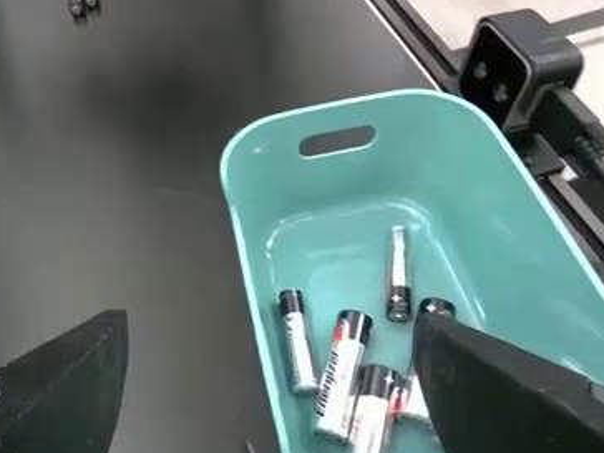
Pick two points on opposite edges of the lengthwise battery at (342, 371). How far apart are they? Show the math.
Physical span ≈ 5.0 cm
Opposite edges: (328, 435), (356, 311)
Span in pixels = √((356 - 328)² + (435 - 311)²) = 127 px
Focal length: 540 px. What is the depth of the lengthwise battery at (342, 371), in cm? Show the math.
Distance from the camera = focal length · physical span / span in pixels = 540 · 5.0 / 127 = 21.3 cm
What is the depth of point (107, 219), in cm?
28.2
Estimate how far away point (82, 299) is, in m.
0.26
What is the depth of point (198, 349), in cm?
23.3
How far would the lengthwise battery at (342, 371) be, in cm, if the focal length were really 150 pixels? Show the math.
Distance from the camera = focal length · physical span / span in pixels = 150 · 5.0 / 127 = 5.9 cm
